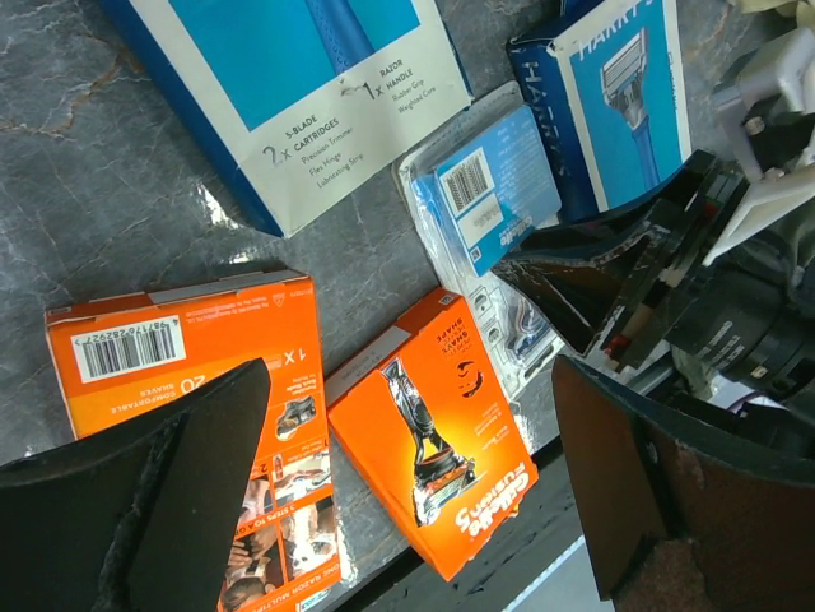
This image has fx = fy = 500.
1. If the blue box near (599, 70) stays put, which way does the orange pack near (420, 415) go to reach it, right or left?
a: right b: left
a
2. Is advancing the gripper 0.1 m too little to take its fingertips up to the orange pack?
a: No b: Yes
a
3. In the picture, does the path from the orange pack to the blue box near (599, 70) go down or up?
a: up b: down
a
